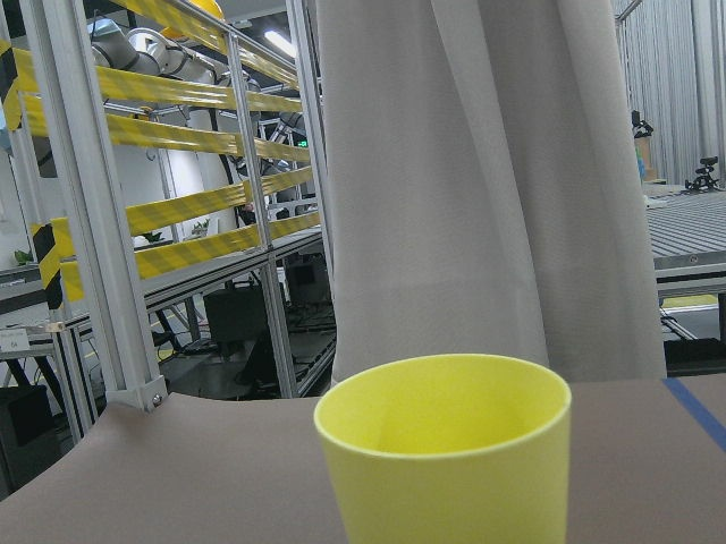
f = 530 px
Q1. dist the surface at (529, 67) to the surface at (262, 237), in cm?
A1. about 159.0 cm

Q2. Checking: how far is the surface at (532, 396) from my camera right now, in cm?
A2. about 17.5 cm

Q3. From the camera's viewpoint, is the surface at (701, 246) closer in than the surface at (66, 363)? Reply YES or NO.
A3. YES

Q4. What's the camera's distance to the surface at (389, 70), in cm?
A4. about 90.4 cm

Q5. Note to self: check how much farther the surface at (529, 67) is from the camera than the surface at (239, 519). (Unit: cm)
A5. about 56.1 cm

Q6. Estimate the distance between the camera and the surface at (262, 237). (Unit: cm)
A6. about 225.8 cm

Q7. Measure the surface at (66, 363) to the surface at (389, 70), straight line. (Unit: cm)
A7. about 94.8 cm

